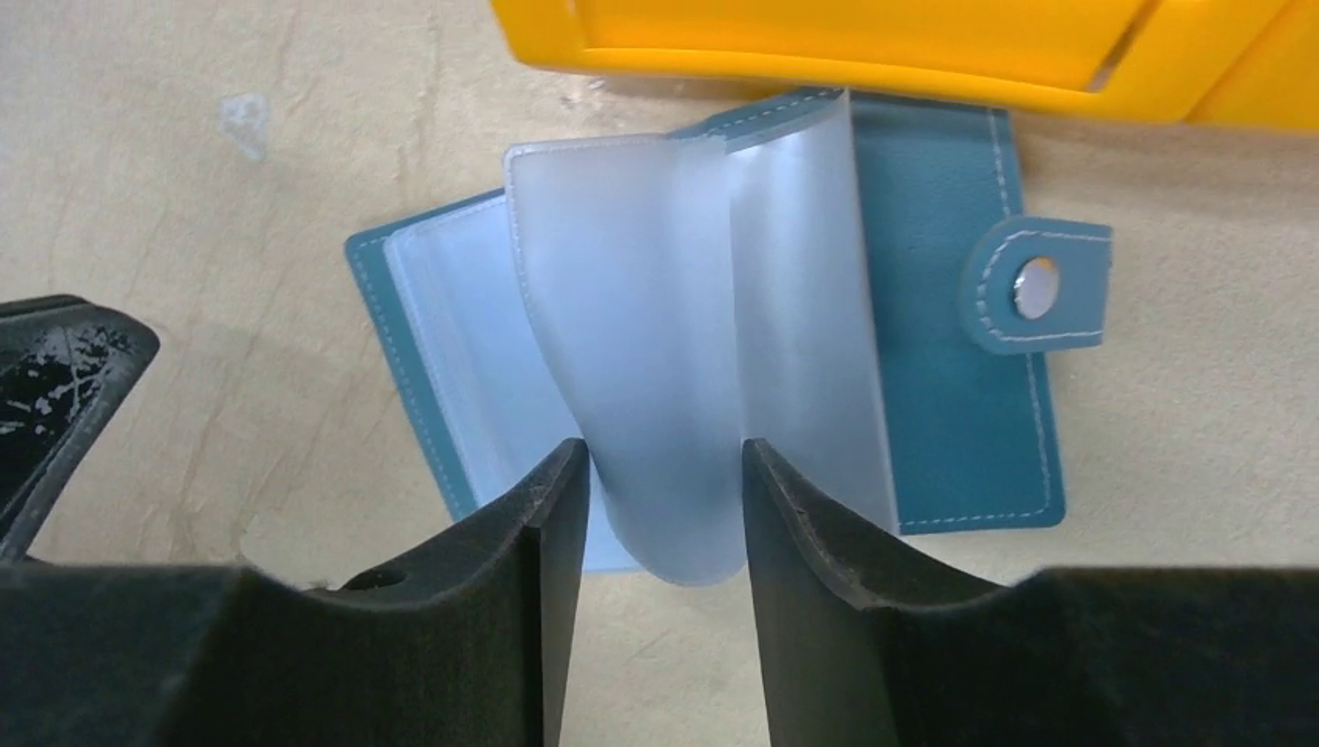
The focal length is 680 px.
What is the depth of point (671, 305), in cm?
14.9
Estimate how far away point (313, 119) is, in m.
0.173
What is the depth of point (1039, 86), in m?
0.111
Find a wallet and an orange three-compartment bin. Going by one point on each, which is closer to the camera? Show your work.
Wallet: pixel (776, 273), depth: about 14.2 cm
Orange three-compartment bin: pixel (1156, 61), depth: about 10.0 cm
Compare the depths: 10.0 < 14.2
Closer: orange three-compartment bin
